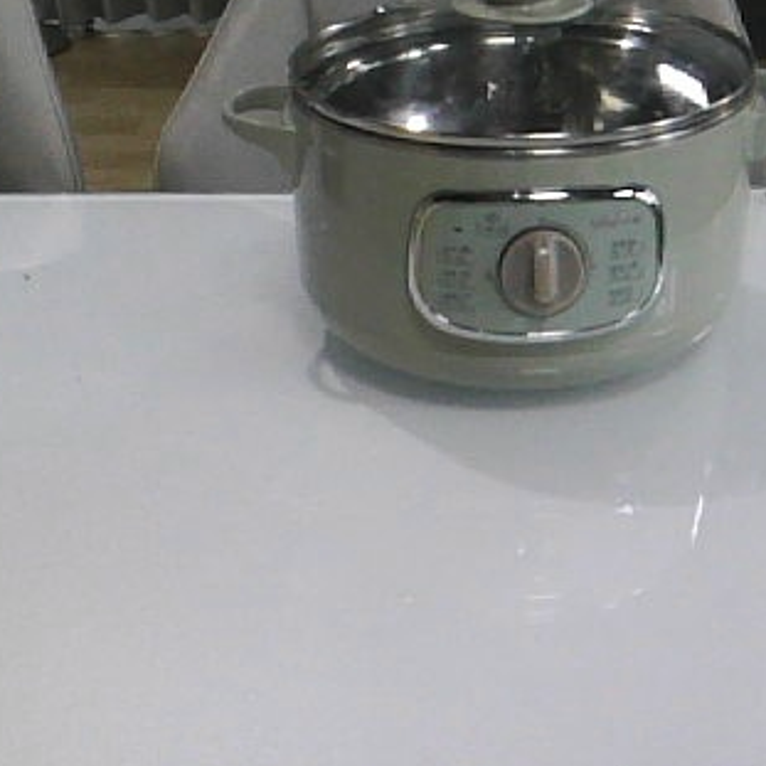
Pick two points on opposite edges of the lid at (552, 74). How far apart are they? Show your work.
True size ≈ 23.3 cm
Endpoints: (294, 86), (754, 65)
Size in pixels = √((754 − 294)² + (86 − 65)²) = 460 px
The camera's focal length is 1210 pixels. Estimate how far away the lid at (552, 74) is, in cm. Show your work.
Distance = focal length × true size / size in pixels = 1210 × 23.3 / 460 = 61.3 cm
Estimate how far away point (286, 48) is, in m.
0.949
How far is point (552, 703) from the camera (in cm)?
45.5
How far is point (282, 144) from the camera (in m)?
0.619
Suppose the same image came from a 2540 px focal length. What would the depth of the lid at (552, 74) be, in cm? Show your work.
Distance = focal length × true size / size in pixels = 2540 × 23.3 / 460 = 128.7 cm
